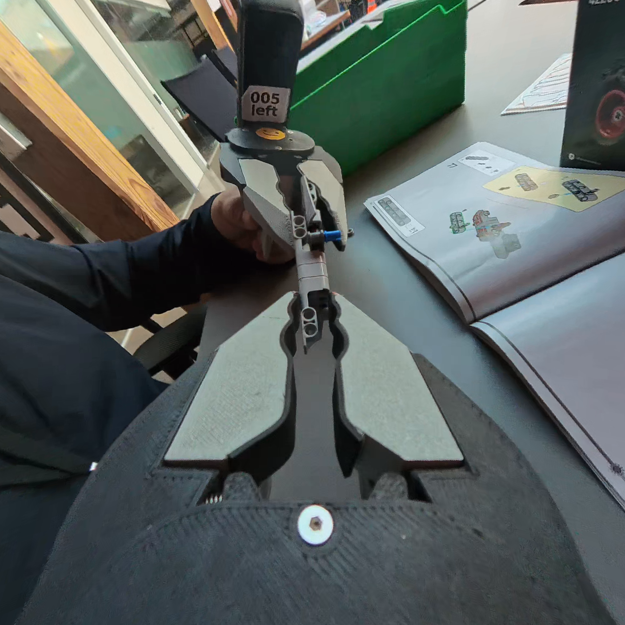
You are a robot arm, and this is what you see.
Which has more distance from the camera: the surface at <84, 88> or the surface at <433, 245>? Answer in JSON.
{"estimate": "surface at <84, 88>"}
Quick one: depth of the surface at <563, 394>, in cm? Answer in JSON.
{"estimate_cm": 12.8}
What is the direct line distance between the surface at <84, 88> and the surface at <531, 311>, in cm? Answer in JSON.
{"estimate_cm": 510.1}
Okay, how far behind the surface at <419, 210> does the surface at <229, 284> sit, in cm? Answer in JSON.
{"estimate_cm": 9.4}
The surface at <354, 471> closer than 11 cm to the lens? Answer in JSON.
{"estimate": false}
30 cm — is the surface at <531, 311> closer than that to the camera? Answer in JSON.
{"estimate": true}
